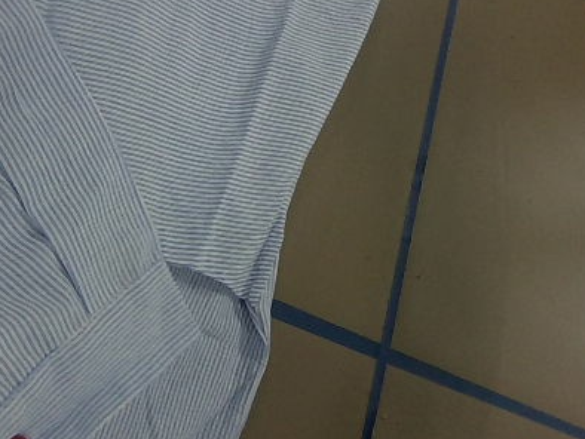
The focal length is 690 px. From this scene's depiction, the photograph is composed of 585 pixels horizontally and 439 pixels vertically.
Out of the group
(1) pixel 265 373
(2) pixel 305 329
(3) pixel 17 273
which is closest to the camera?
(3) pixel 17 273

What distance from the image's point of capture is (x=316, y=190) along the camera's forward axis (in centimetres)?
40.7

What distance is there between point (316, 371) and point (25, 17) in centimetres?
24.7

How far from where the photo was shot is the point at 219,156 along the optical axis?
337 mm

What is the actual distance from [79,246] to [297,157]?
0.14 metres

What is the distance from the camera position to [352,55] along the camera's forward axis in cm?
39.5

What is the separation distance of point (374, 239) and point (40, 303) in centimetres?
23.7

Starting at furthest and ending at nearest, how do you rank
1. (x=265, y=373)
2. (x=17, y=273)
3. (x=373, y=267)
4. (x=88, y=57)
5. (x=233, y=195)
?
(x=373, y=267) > (x=265, y=373) > (x=233, y=195) > (x=88, y=57) > (x=17, y=273)

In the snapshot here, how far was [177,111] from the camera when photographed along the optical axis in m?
0.32

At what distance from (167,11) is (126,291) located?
133 millimetres

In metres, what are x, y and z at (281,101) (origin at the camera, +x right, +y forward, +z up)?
(-0.006, 0.363, 0.062)

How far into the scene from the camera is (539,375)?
59.8 centimetres

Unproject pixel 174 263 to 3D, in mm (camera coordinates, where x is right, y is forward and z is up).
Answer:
(-55, 317, -20)

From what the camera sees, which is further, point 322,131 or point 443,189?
point 443,189

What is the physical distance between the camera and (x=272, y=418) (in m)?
0.37

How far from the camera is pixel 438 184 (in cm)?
49.8

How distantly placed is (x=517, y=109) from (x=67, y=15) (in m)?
0.41

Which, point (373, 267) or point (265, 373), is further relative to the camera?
point (373, 267)

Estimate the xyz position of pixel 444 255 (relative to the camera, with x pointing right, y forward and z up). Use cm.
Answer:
(10.6, 50.1, -2.5)

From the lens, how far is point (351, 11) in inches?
15.67

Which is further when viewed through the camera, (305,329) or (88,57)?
(305,329)

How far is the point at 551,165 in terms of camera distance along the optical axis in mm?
628

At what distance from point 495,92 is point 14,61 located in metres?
0.41
